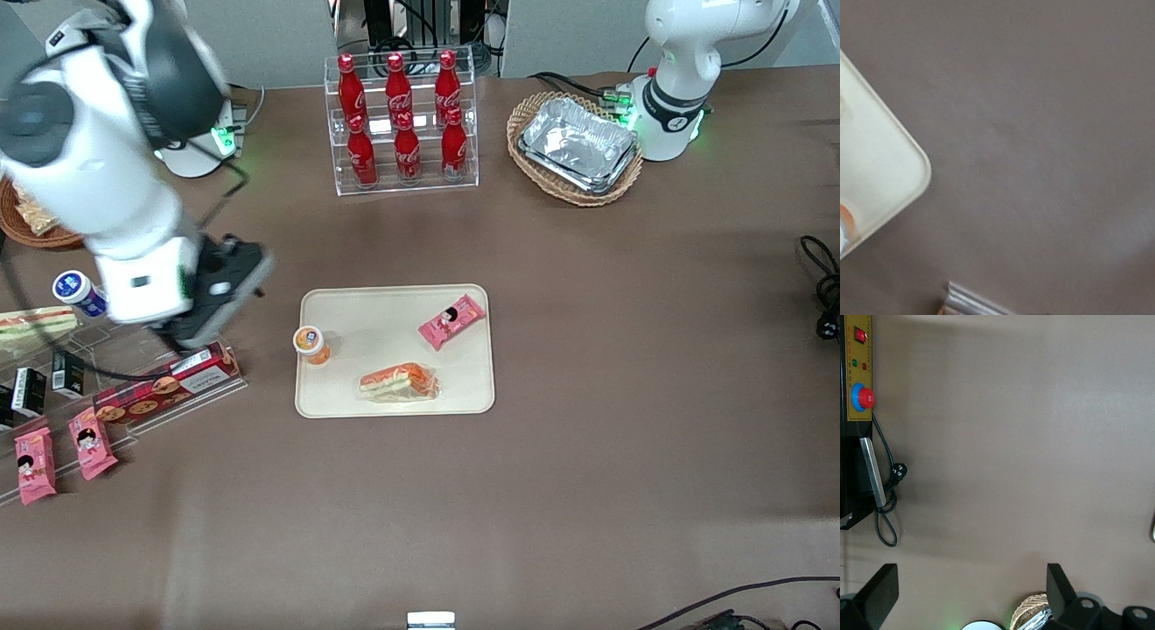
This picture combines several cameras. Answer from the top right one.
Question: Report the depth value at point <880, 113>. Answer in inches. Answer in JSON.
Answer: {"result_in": 20.9}

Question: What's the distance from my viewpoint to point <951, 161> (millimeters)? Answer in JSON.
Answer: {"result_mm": 545}

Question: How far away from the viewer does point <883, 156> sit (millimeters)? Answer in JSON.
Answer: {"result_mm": 533}

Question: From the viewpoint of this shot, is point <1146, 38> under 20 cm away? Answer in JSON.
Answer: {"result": false}

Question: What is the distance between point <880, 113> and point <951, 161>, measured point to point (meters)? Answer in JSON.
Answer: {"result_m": 0.096}

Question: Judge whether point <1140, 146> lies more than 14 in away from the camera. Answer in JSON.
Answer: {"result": true}

